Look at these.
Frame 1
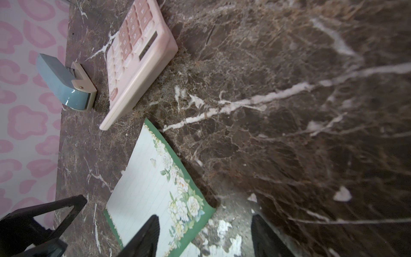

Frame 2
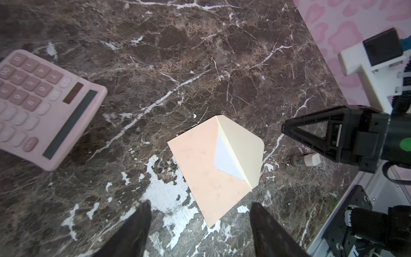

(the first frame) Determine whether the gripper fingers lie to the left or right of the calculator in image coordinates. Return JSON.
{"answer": "right"}
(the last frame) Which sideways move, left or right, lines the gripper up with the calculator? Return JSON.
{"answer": "left"}
